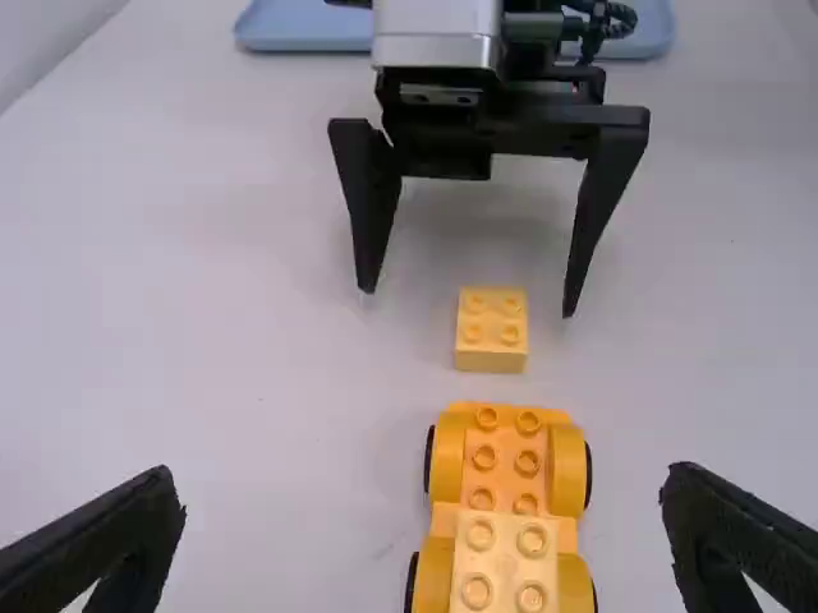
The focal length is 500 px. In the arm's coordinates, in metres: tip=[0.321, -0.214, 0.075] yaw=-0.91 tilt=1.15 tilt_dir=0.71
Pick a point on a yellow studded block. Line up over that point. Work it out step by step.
Yellow studded block: at (492, 313)
Going straight down, the gripper lands at: (451, 576)
Error right in the image ~ 0.023 m
Error up in the image ~ 0.113 m
Image right, in the arm's axes = (cos(yaw), sin(yaw)) = (cos(-0.91), sin(-0.91)) = (0.614, -0.790)
Image up, in the arm's axes = (-sin(yaw), cos(yaw)) = (0.790, 0.614)
Move = error right * image right + error up * image up = 0.023 * (0.614, -0.790) + 0.113 * (0.790, 0.614) = (0.103, 0.051) m
New position = tip + move = (0.321, -0.214) + (0.103, 0.051) = (0.424, -0.163) m
Distance to move = sqrt(0.103**2 + 0.051**2) = 0.115 m
Lined up already (within 0.02 m)? 0.115 >= 0.02, so no
